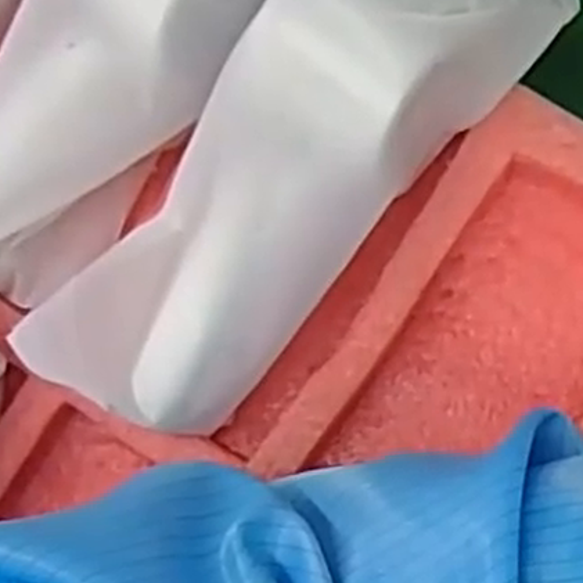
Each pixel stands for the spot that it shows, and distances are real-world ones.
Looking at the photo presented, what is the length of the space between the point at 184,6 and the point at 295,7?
0.034 meters

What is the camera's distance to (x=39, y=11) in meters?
0.361

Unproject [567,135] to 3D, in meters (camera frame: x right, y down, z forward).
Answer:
(0.093, -0.053, 0.352)

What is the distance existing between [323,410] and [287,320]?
0.114 feet

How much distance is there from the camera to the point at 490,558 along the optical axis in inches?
10.53

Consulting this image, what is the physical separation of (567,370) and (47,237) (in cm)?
18.6

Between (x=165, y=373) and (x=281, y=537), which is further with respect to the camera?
(x=165, y=373)

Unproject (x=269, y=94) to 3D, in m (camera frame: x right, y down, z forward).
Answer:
(-0.006, -0.059, 0.328)

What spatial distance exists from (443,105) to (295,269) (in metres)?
0.071

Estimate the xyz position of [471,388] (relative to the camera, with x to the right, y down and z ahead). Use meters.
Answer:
(0.063, 0.034, 0.362)

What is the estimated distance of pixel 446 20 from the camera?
0.324 meters

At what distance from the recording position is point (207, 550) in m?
0.278

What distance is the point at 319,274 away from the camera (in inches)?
13.24

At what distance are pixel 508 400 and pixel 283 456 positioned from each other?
80 mm

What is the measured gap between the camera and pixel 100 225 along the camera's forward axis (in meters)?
0.385

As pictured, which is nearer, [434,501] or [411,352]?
[434,501]

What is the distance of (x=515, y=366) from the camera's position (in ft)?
1.183

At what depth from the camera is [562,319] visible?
360 millimetres

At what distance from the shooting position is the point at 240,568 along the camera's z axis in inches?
10.63

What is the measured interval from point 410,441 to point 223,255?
0.304 feet
